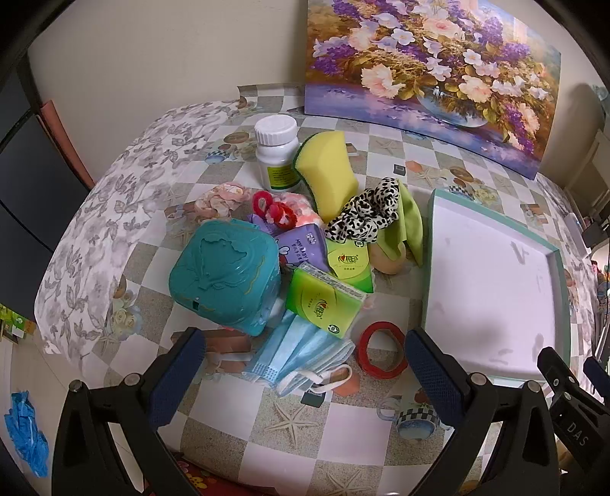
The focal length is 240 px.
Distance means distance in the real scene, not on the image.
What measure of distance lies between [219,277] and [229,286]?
11 mm

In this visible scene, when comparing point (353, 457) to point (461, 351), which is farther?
point (461, 351)

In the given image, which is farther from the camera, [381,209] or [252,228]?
[381,209]

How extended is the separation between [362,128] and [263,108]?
23.6cm

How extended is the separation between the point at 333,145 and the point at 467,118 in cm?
35.4

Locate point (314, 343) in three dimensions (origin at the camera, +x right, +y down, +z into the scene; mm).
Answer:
(10, 77, 213)

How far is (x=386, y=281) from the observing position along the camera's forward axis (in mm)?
272

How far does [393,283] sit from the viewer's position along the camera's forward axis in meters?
0.270

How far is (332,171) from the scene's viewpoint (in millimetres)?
245

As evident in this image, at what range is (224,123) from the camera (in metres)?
0.476

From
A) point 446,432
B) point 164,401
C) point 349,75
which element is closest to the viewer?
point 164,401

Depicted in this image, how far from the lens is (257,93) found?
44.0cm

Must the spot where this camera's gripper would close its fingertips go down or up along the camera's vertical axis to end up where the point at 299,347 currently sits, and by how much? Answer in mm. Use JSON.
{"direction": "down", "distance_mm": 45}

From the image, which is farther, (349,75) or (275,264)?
(349,75)

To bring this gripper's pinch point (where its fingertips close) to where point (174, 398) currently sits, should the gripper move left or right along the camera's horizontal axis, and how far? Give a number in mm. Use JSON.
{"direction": "left", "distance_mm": 51}

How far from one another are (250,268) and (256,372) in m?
0.095

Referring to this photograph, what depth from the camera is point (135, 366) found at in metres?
0.228

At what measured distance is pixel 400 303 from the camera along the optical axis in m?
0.258

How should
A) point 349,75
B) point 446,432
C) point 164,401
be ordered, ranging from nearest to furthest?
point 164,401, point 446,432, point 349,75

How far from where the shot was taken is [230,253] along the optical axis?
18.0 cm

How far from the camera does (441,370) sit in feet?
0.241

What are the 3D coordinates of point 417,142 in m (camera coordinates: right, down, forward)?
(0.244, -0.255, 0.412)

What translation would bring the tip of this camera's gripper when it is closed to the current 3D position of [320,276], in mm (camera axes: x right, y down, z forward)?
(15, -22, 73)

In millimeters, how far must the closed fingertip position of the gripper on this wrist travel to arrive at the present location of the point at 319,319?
81

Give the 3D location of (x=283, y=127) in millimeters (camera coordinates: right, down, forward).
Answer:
(-24, -159, 243)

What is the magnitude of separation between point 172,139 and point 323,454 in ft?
2.247

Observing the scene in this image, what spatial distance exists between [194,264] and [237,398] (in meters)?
0.152
